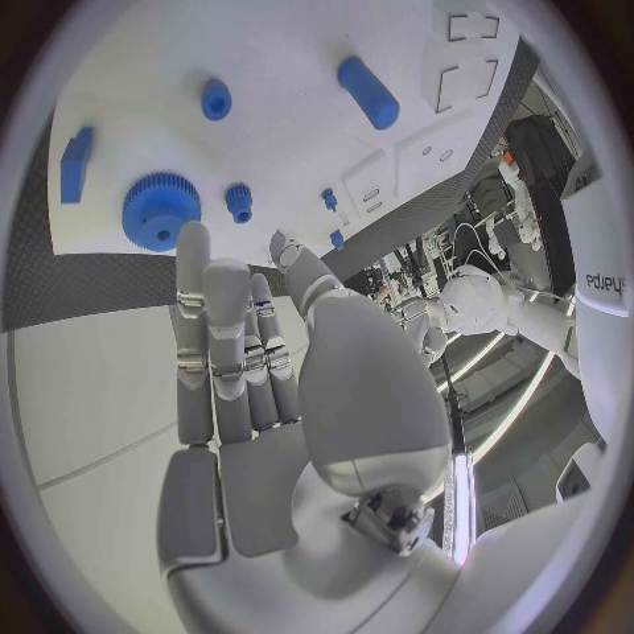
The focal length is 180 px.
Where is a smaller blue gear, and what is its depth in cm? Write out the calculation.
Position in the image: (239, 201)
Endpoints: (238, 184), (238, 223)
Size in the image = 223 − 184 = 39 px
Actual size ≈ 2.8 cm
Depth = focal length × actual size ÷ size in the image = 180 × 2.8 ÷ 39 = 12.9 cm
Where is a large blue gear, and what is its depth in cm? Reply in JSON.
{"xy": [161, 213], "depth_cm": 8.8}
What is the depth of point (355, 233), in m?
0.339
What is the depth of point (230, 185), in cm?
12.3
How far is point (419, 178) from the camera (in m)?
0.217
